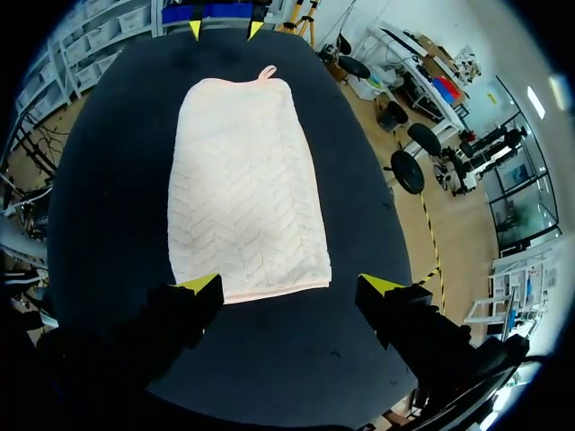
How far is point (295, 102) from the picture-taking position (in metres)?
0.334

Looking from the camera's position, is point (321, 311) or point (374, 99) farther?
point (374, 99)

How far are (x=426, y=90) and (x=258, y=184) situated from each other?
5.684 feet

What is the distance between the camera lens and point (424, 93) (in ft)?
5.788

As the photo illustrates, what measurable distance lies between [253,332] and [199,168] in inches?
8.69

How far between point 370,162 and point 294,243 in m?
0.238

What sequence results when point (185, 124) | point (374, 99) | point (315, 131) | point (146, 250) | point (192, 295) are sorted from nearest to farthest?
point (192, 295)
point (146, 250)
point (185, 124)
point (315, 131)
point (374, 99)

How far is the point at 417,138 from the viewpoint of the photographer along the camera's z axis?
931 mm

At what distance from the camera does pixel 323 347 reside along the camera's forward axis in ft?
0.713

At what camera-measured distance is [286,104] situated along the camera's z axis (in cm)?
28.9

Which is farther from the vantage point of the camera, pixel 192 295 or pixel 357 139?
pixel 357 139

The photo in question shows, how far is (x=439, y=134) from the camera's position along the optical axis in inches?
43.45

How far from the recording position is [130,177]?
20.7 cm

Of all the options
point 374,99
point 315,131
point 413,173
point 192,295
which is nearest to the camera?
point 192,295

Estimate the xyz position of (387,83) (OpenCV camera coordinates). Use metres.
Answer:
(1.217, -1.662, 1.753)

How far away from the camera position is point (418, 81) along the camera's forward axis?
3.461 feet

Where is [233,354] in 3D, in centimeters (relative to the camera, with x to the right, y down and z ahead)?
(-7.5, 17.9, 18.3)

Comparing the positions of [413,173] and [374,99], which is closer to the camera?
[413,173]

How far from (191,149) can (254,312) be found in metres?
0.231

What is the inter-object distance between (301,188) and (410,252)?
1386 mm

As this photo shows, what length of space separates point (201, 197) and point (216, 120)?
123 mm

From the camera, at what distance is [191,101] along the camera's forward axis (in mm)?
241

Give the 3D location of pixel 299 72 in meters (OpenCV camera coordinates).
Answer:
(0.019, -0.355, 0.378)
